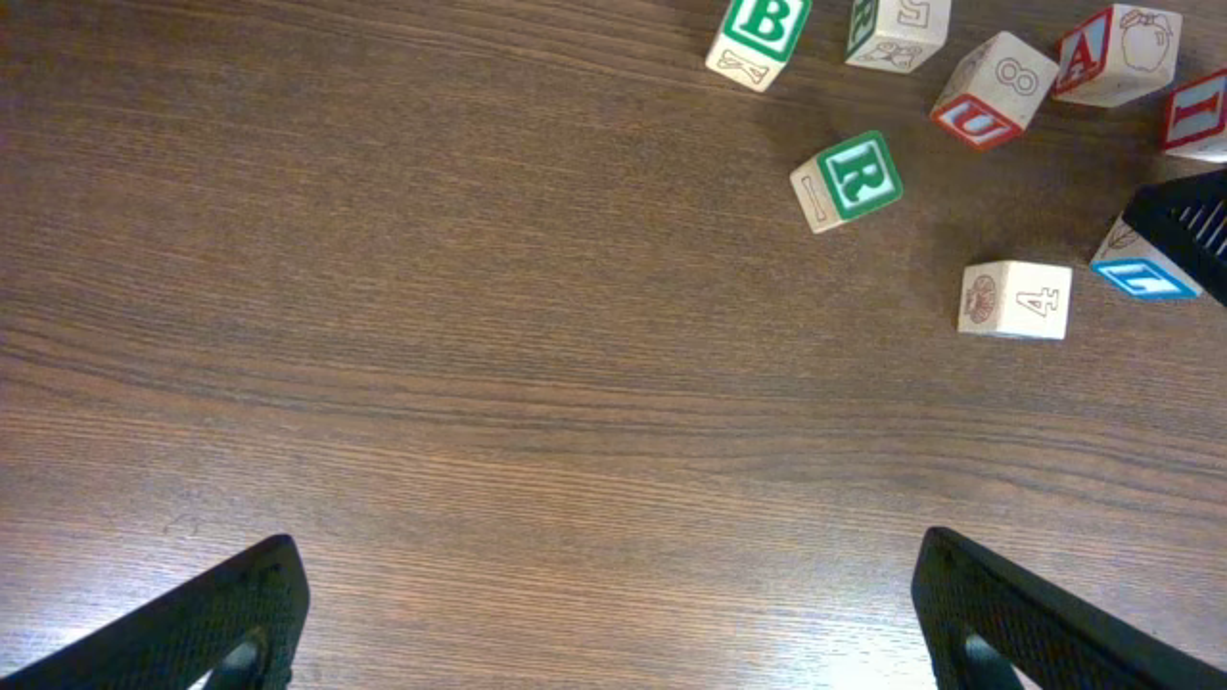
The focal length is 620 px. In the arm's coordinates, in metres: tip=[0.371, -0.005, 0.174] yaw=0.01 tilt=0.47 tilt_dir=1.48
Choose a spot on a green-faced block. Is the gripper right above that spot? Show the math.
Green-faced block: pixel (854, 163)
Going straight down, the gripper lands at: (590, 426)
Error right in the image ≈ 0.105 m
Error up in the image ≈ 0.110 m
Image right, in the arm's axes = (cos(yaw), sin(yaw)) = (cos(0.01), sin(0.01)) = (1.000, 0.010)
Image up, in the arm's axes = (-sin(yaw), cos(yaw)) = (-0.010, 1.000)
Move = error right × image right + error up × image up = 0.105 × (1.000, 0.010) + 0.110 × (-0.010, 1.000) = (0.104, 0.111) m
New position = tip + move = (0.371, -0.005) + (0.104, 0.111) = (0.475, 0.106) m
Distance to move = √(0.104² + 0.111²) = 0.152 m
Lined up (within 0.02 m)? 0.152 ≥ 0.02, so no
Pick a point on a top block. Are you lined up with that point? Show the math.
Top block: pixel (1118, 50)
Going straight down, the gripper lands at: (590, 426)
Error right in the image ≈ 0.219 m
Error up in the image ≈ 0.162 m
Image right, in the arm's axes = (cos(yaw), sin(yaw)) = (cos(0.01), sin(0.01)) = (1.000, 0.010)
Image up, in the arm's axes = (-sin(yaw), cos(yaw)) = (-0.010, 1.000)
Move = error right × image right + error up × image up = 0.219 × (1.000, 0.010) + 0.162 × (-0.010, 1.000) = (0.217, 0.164) m
New position = tip + move = (0.371, -0.005) + (0.217, 0.164) = (0.588, 0.159) m
Distance to move = √(0.217² + 0.164²) = 0.272 m
Lined up (within 0.02 m)? 0.272 ≥ 0.02, so no
